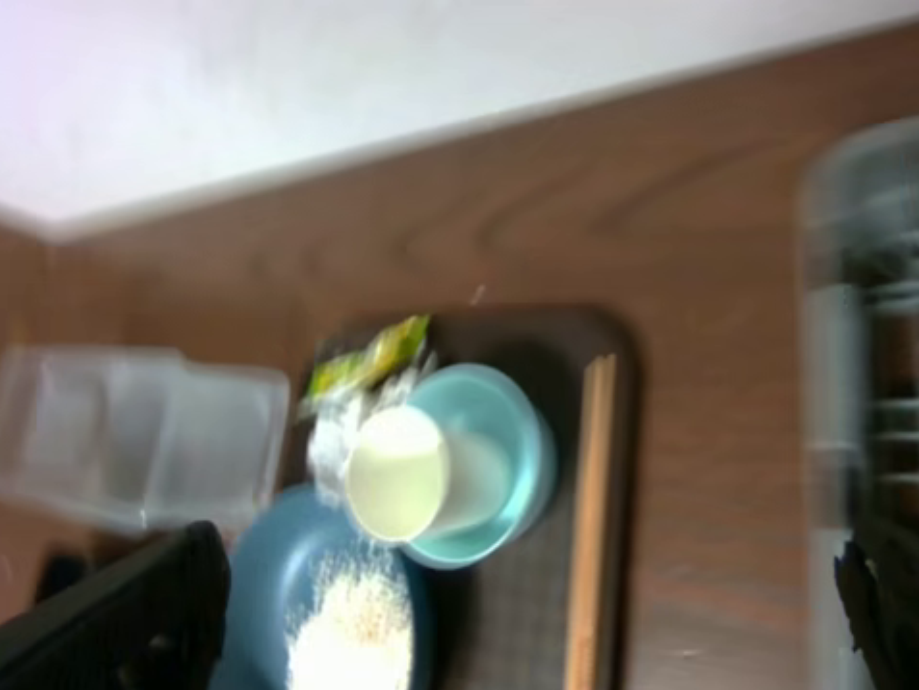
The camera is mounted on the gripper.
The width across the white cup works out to 3.7 in.
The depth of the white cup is 13.7 in.
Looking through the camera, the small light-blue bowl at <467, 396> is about 15.8 in away.
